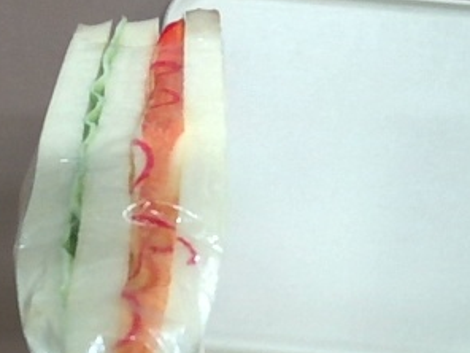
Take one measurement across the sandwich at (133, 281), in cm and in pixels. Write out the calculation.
Physical size ~ 4.8 cm
Edges: (16, 281), (216, 281)
Size in pixels = 216 - 16 = 200 px
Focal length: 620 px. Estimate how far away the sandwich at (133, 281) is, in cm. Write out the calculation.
Distance = focal length * physical size / size in pixels = 620 * 4.8 / 200 = 14.9 cm
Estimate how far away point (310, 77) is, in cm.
42.1
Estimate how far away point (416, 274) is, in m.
0.44
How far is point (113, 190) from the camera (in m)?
0.16
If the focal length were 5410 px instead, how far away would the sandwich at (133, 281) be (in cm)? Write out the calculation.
Distance = focal length * physical size / size in pixels = 5410 * 4.8 / 200 = 129.8 cm
